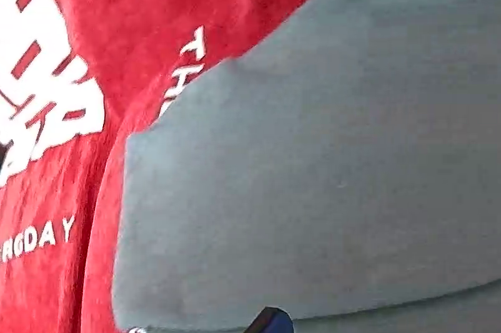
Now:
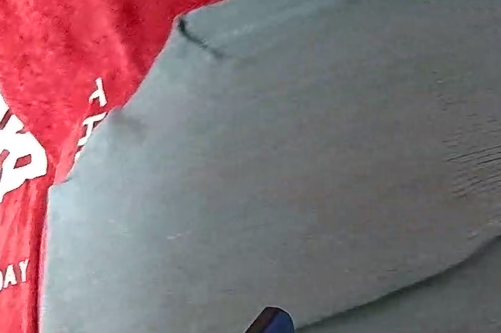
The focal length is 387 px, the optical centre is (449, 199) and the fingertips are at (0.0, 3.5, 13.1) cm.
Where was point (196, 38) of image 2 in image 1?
out of view
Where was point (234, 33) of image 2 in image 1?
[392, 0]
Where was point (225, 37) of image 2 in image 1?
[381, 3]
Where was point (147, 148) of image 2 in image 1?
[263, 103]
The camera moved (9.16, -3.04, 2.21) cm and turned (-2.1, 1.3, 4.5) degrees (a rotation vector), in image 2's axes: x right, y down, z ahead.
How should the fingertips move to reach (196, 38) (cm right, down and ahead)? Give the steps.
Same point in image 1: out of view, so can't triangulate
Estimated depth ≈ 21.0 cm
Right of the camera ≈ -17.7 cm
Down from the camera ≈ -11.3 cm
From the fingertips = (right, down, depth) - fingertips = (-17.7, -11.3, 21.0) - (0.0, 3.5, 13.1) = (-17.7, -14.8, 7.9) cm
Between the fingers? no
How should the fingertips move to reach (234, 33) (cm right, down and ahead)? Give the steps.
Same point in image 1: (392, 0)
Lens distortion: too large to triangulate
Estimated depth ≈ 21.2 cm
Right of the camera ≈ -14.4 cm
Down from the camera ≈ -11.1 cm
From the fingertips = (right, down, depth) - fingertips = (-14.4, -11.1, 21.2) - (0.0, 3.5, 13.1) = (-14.4, -14.6, 8.1) cm
Between the fingers? no
